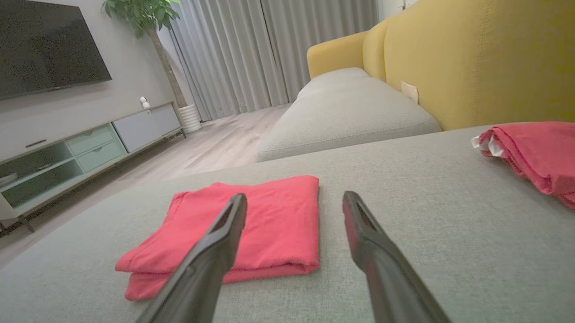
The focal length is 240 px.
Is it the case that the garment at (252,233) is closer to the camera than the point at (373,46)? yes
